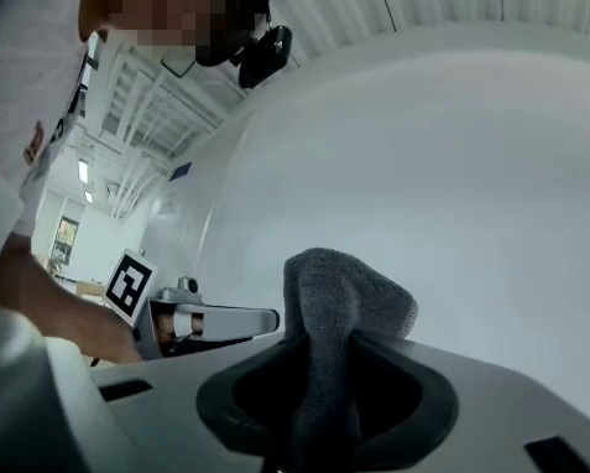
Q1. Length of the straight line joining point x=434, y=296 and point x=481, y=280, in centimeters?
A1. About 10.1 cm apart.

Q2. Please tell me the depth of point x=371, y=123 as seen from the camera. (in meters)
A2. I'd estimate 0.518 m.

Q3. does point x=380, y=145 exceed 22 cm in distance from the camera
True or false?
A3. True.

